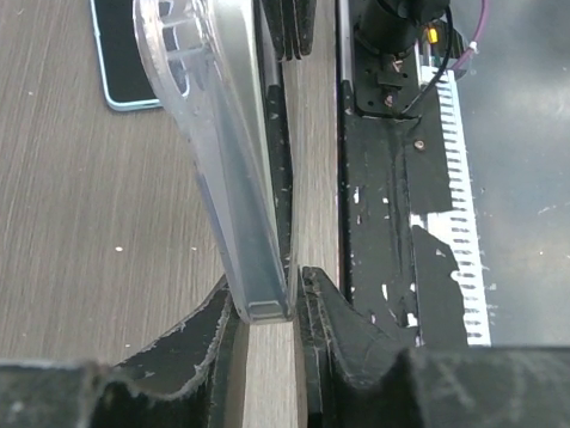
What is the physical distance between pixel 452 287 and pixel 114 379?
46.9cm

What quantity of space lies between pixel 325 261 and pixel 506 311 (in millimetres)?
173

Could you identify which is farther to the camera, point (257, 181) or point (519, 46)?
point (519, 46)

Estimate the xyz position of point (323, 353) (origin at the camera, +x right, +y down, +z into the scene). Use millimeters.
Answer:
(6, 23, 84)

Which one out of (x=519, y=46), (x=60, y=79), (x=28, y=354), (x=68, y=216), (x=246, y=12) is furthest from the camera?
(x=519, y=46)

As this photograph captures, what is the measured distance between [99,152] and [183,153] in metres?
0.074

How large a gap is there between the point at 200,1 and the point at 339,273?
1.339 ft

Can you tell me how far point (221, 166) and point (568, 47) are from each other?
2.173 feet

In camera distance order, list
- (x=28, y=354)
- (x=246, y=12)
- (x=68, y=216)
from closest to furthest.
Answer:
(x=246, y=12) → (x=28, y=354) → (x=68, y=216)

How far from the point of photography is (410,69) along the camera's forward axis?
0.550 metres

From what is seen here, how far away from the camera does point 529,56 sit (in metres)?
0.598

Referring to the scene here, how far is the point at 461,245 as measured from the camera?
1.610 ft

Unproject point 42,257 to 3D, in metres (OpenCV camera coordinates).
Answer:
(-0.199, 0.036, 0.423)

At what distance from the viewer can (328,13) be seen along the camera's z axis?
57.4 centimetres

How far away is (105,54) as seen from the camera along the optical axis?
1.619 feet

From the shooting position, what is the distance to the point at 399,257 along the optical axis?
0.478 metres

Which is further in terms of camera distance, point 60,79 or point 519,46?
point 519,46

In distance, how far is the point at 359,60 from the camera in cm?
54.2

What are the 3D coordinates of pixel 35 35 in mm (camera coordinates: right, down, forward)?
(-243, -174, 499)

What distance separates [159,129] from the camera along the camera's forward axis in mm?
485

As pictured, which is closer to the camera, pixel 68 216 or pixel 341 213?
pixel 68 216

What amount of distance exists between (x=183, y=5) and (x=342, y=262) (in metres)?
0.410

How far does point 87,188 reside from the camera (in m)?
0.452
